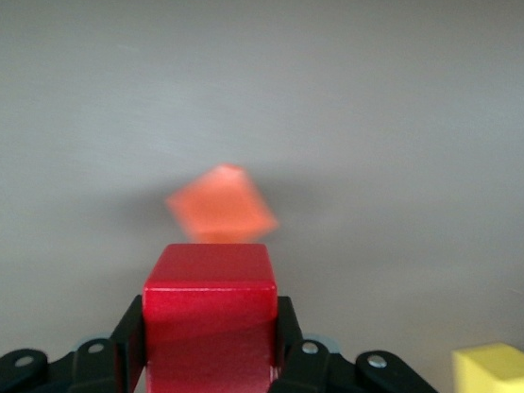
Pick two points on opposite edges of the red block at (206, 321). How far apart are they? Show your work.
True span ≈ 5.0 cm
Edges: (143, 321), (275, 321)
Apparent span = 275 − 143 = 132 px
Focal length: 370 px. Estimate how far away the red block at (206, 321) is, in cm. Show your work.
Depth = focal length × true span / apparent span = 370 × 5.0 / 132 = 14.0 cm
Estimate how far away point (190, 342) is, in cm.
14.0
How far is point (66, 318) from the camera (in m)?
0.293
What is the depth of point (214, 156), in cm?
29.6
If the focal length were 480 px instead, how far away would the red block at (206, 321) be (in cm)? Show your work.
Depth = focal length × true span / apparent span = 480 × 5.0 / 132 = 18.2 cm
